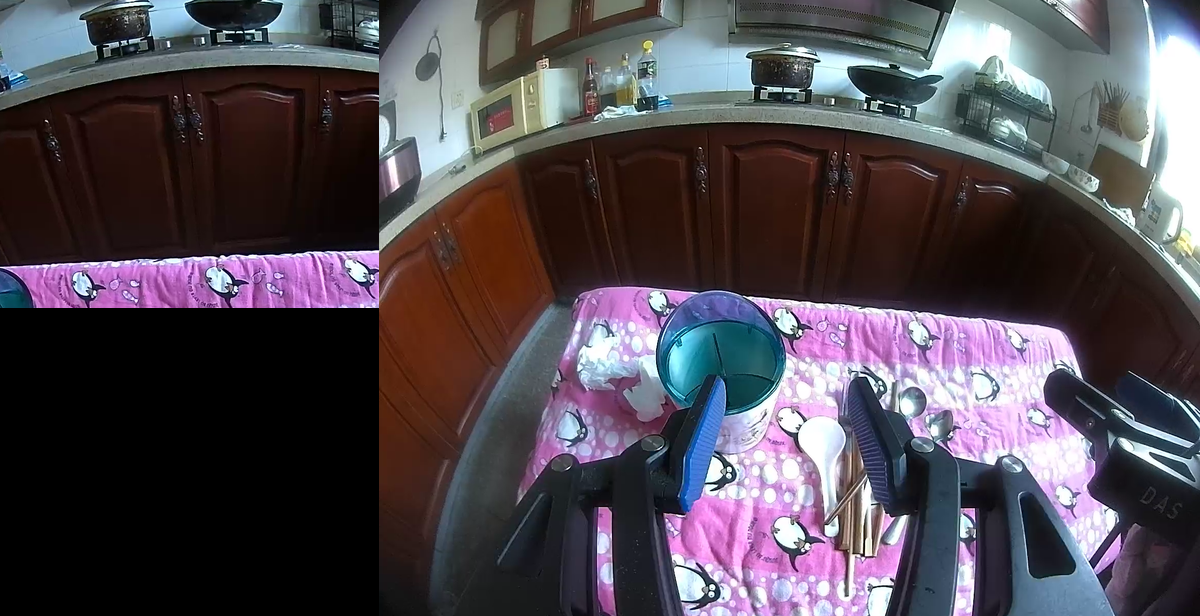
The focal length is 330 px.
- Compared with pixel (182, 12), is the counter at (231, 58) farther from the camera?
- no
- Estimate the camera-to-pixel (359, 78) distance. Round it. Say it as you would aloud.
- ninety-one centimetres
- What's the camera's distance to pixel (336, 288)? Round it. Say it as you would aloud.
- thirty-seven centimetres
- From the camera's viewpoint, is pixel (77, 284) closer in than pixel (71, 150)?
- yes
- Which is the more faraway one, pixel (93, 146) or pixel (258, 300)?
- pixel (93, 146)
